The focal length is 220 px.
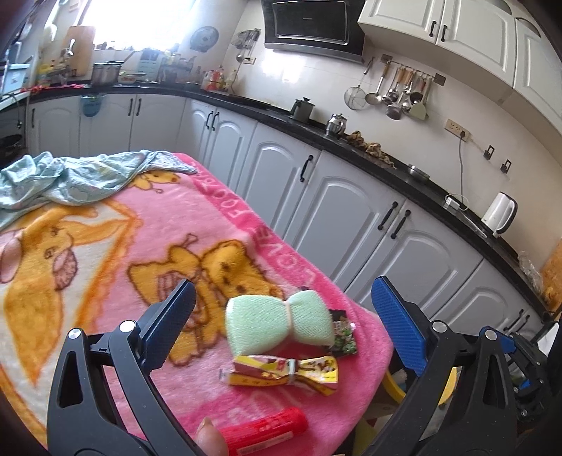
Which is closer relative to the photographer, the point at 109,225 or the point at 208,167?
the point at 109,225

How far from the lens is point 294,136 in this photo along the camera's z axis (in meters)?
0.91

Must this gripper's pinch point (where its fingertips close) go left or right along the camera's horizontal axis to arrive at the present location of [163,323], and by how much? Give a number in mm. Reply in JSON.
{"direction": "left", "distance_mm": 49}

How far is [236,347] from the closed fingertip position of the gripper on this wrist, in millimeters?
141

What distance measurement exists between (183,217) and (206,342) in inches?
9.99

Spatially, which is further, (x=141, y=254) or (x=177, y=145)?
(x=177, y=145)

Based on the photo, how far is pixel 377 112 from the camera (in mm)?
1137

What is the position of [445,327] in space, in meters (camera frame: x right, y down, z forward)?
(0.067, 0.043, 0.061)

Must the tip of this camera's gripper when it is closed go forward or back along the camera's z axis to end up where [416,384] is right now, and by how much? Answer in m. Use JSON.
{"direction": "back", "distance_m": 0.089}

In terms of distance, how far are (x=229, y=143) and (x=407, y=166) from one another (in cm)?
105.6

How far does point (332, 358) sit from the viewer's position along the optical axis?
0.22 meters

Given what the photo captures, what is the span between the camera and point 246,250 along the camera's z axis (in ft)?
1.22

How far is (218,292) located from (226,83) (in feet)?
6.69

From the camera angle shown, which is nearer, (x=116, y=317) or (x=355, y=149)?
(x=116, y=317)

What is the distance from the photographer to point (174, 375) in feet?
0.54

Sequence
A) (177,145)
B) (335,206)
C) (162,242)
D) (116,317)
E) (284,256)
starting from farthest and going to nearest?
(177,145) → (335,206) → (284,256) → (162,242) → (116,317)

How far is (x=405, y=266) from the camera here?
2.417 ft

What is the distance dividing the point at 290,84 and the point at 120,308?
175.9 cm

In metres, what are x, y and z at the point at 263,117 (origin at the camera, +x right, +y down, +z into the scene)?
(-0.087, -0.525, 0.986)

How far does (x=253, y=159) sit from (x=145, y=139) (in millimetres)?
950

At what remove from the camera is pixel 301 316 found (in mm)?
244

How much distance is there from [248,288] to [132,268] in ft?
0.58

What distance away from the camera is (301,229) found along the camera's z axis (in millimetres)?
1013

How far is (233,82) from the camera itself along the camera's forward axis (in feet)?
5.66

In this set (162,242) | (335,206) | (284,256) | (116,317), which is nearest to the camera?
(116,317)

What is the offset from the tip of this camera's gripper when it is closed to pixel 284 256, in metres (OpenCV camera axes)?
(0.007, 0.029, 0.275)

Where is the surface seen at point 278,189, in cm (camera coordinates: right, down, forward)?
(-1.2, -16.4, 104.4)
